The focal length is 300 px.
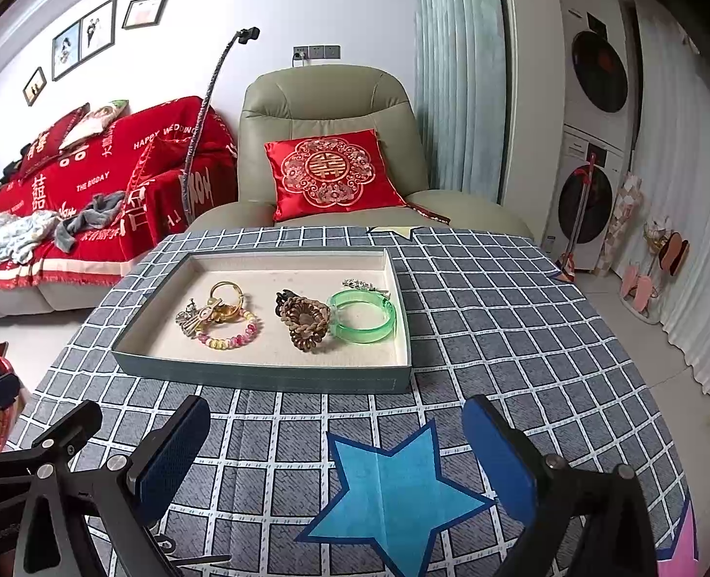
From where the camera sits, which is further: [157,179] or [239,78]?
[239,78]

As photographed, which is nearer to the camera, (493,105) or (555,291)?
(555,291)

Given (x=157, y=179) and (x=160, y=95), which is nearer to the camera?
(x=157, y=179)

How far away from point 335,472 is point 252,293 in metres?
0.247

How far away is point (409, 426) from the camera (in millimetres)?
218

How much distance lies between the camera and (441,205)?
2.948 ft

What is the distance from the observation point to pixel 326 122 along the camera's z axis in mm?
1097

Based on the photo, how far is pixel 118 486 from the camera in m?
0.041

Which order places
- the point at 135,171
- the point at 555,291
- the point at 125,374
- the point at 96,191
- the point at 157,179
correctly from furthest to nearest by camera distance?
the point at 96,191 → the point at 135,171 → the point at 157,179 → the point at 555,291 → the point at 125,374

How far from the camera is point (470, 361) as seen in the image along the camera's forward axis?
275mm

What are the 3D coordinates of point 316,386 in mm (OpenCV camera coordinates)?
(-31, 80, 236)

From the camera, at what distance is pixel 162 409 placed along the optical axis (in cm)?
21.4

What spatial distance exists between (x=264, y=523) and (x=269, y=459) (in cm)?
5.1

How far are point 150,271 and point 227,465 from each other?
396 millimetres

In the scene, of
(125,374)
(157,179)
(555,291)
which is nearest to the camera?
(125,374)

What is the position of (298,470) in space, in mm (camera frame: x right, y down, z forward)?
(-39, 130, 184)

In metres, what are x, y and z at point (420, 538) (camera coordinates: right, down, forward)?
(0.046, 0.159, 0.140)

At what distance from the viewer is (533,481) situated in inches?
2.03

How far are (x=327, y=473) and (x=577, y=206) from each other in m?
1.720

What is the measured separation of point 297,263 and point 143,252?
2.530 feet

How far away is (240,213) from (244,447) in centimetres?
76.5

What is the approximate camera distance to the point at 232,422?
0.699 feet

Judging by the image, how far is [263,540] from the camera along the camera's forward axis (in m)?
0.135
